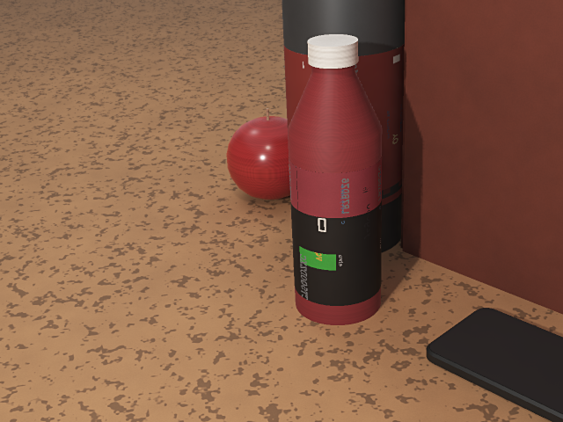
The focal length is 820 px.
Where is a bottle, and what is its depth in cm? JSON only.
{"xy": [335, 189], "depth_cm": 49.9}
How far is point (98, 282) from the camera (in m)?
0.607
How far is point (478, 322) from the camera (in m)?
0.522
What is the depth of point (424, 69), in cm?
55.6
